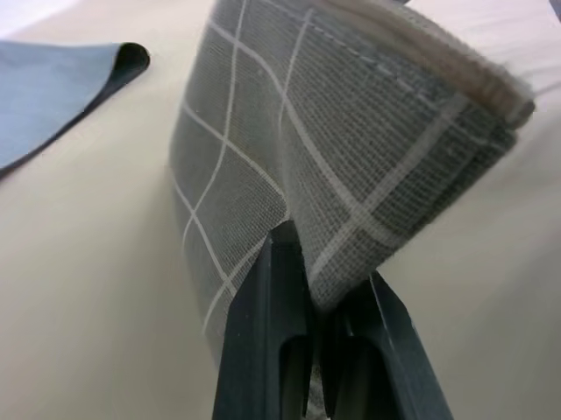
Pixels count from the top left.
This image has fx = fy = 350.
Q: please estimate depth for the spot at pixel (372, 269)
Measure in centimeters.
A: about 6.1 cm
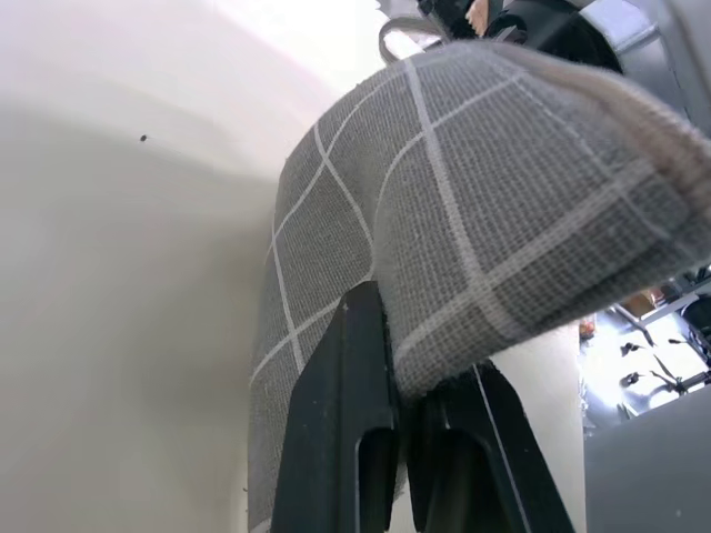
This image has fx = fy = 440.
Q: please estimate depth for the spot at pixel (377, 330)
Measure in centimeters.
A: about 6.6 cm
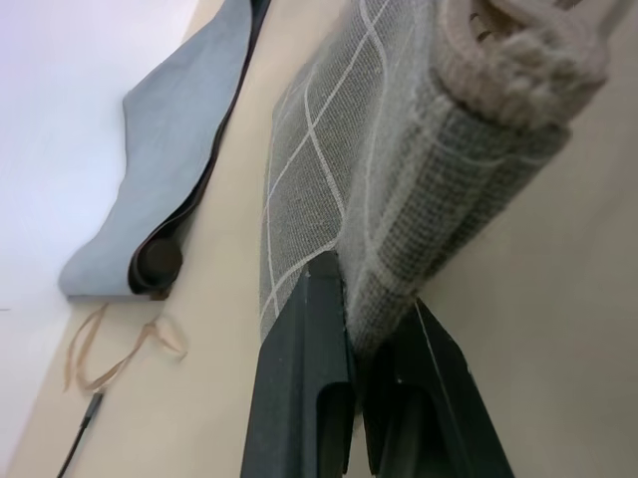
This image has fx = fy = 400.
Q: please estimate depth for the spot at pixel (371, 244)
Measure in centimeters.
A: about 6.0 cm
